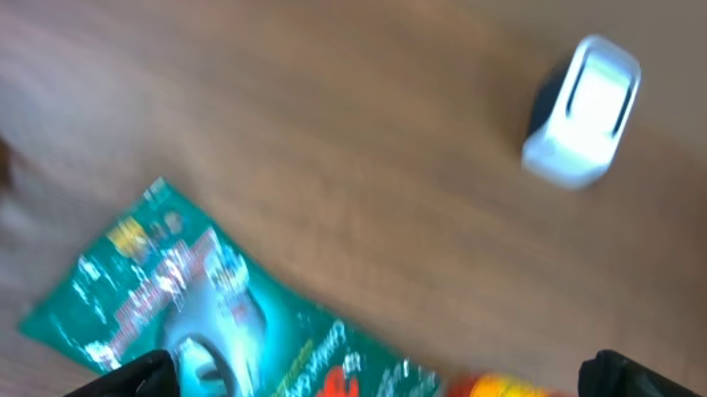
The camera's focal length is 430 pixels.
- From the viewpoint of the camera, is the green packet to the right or left of the white cube scanner?
= left
- To head to the green packet, should the white cube scanner move down or up in the image?
= down
- Can you tell me if the white cube scanner is too wide for a gripper that opens to 6 centimetres?
= yes
